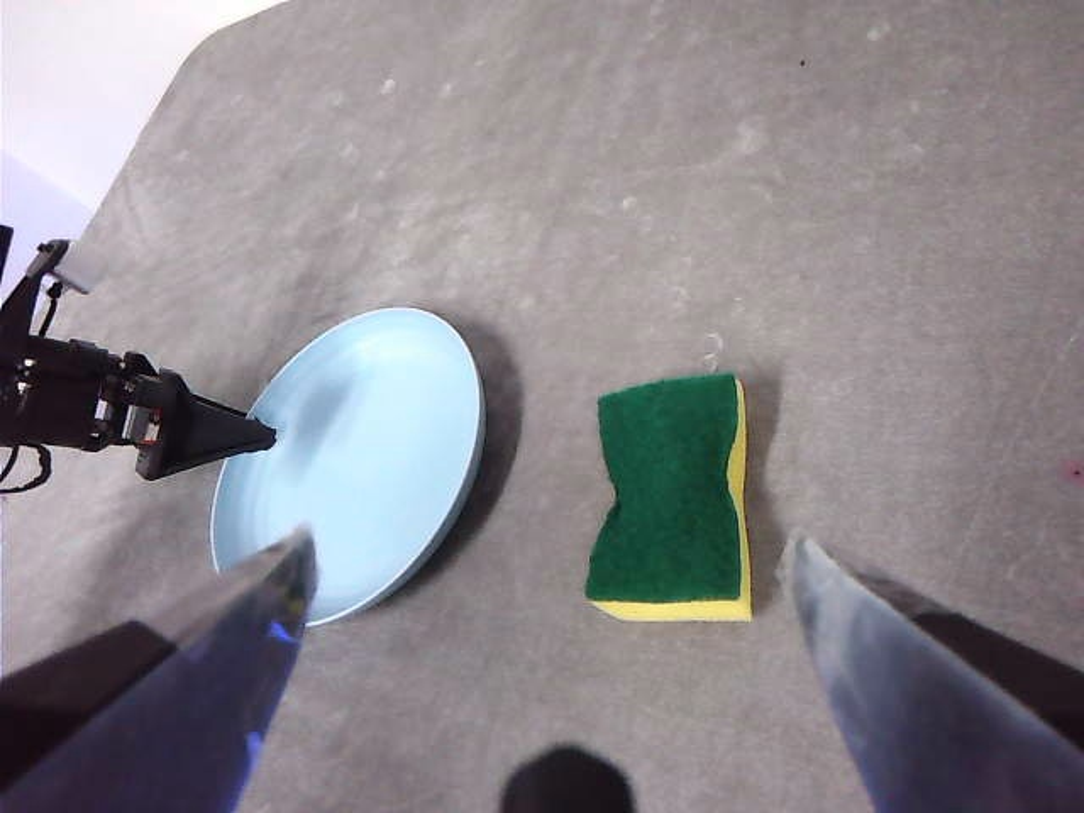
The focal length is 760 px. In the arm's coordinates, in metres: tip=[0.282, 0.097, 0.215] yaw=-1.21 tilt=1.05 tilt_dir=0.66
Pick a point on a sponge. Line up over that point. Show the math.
Sponge: pixel (671, 549)
Going straight down, the gripper lands at: (799, 759)
Gap right in the picture ≈ -0.030 m
Gap up in the picture ≈ 0.073 m
Picture right, in the arm's axes = (cos(yaw), sin(yaw)) = (cos(-1.21), sin(-1.21)) = (0.353, -0.936)
Picture up, in the arm's axes = (-sin(yaw), cos(yaw)) = (0.936, 0.353)
Move = gap right × picture right + gap up × picture up = -0.030 × (0.353, -0.936) + 0.073 × (0.936, 0.353) = (0.058, 0.054) m
New position = tip + move = (0.282, 0.097) + (0.058, 0.054) = (0.340, 0.151) m
Distance to move = √(0.058² + 0.054²) = 0.079 m
Lined up before the move (within 0.02 m)? 0.079 ≥ 0.02, so no
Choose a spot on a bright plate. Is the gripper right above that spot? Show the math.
Bright plate: pixel (375, 410)
Going straight down, the gripper lands at: (799, 759)
Gap right in the picture ≈ -0.223 m
Gap up in the picture ≈ 0.217 m
Picture right, in the arm's axes = (cos(yaw), sin(yaw)) = (cos(-1.21), sin(-1.21)) = (0.353, -0.936)
Picture up, in the arm's axes = (-sin(yaw), cos(yaw)) = (0.936, 0.353)
Move = gap right × picture right + gap up × picture up = -0.223 × (0.353, -0.936) + 0.217 × (0.936, 0.353) = (0.124, 0.285) m
New position = tip + move = (0.282, 0.097) + (0.124, 0.285) = (0.406, 0.382) m
Distance to move = √(0.124² + 0.285²) = 0.311 m
Lined up (within 0.02 m)? 0.311 ≥ 0.02, so no
